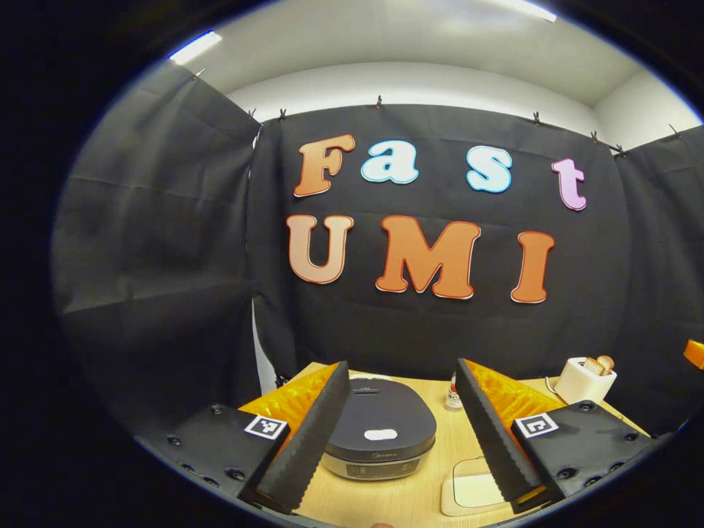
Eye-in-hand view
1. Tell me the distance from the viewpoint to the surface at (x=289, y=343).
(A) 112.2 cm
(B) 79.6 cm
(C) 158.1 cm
A
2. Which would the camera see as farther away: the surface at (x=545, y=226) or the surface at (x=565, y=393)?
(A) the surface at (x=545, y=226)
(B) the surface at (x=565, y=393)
A
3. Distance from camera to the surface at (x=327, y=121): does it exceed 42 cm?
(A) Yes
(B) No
A
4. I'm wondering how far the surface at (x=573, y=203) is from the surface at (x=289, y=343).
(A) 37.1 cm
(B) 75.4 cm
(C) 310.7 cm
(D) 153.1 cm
D
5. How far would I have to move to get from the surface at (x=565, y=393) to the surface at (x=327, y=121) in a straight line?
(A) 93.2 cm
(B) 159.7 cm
B
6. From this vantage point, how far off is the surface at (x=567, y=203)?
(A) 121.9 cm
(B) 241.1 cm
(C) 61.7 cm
C
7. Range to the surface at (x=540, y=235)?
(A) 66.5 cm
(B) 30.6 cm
A
